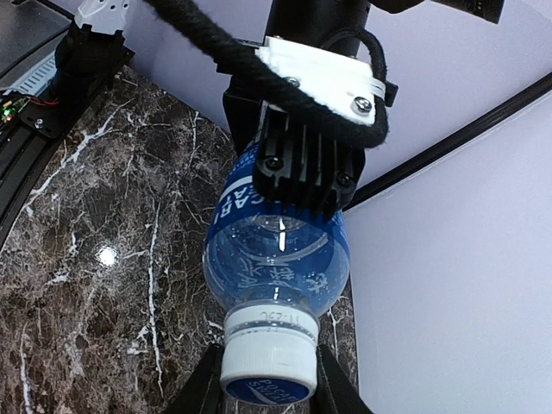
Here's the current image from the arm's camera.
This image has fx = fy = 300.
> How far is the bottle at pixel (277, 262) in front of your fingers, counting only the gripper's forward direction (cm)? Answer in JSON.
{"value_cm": 1.5}
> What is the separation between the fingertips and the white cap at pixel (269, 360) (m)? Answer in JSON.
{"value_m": 0.025}
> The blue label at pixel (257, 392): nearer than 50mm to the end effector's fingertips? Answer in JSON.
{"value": true}
